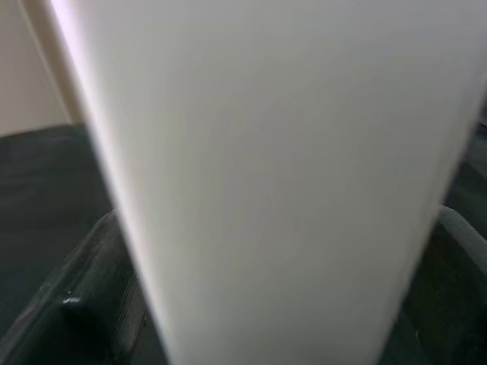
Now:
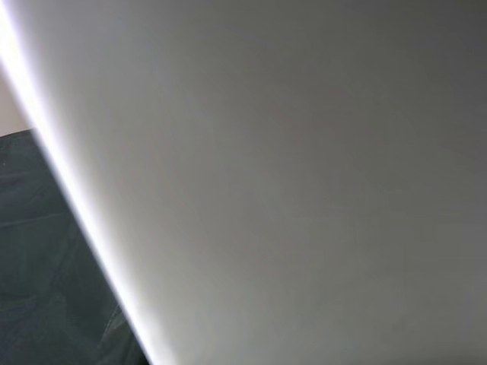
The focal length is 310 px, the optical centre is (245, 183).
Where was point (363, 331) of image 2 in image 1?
out of view
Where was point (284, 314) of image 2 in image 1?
out of view
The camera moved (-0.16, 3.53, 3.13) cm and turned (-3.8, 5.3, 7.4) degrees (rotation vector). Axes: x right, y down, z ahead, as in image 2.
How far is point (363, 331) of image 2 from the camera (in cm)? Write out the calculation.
Match in image 1: out of view, so can't triangulate
Depth by eye ≈ 9.9 cm
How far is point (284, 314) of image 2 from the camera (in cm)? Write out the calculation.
Match in image 1: out of view, so can't triangulate
Depth by eye ≈ 10.1 cm
